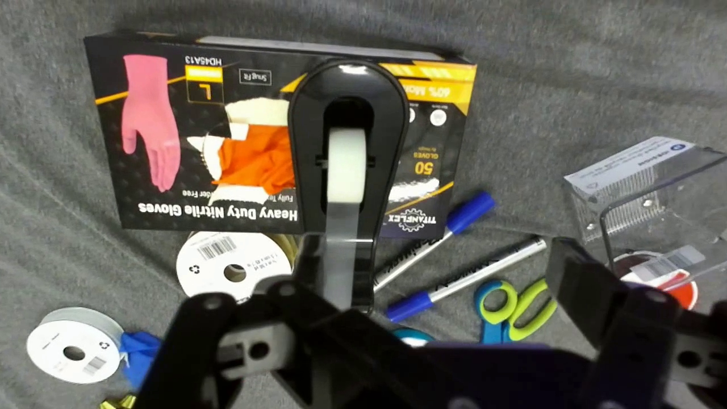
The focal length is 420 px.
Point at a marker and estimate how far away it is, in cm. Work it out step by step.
Location: (417, 303)
Endpoints: (388, 316), (546, 243)
Apparent span = √((546 − 388)² + (316 − 243)²) = 174 px
Physical span ≈ 16.6 cm
Depth = focal length × physical span / apparent span = 420 × 16.6 / 174 = 40.1 cm
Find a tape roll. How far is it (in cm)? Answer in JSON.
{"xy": [74, 341], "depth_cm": 39.7}
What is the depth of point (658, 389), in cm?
7.5
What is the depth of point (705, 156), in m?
0.295
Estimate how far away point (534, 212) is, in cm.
38.3
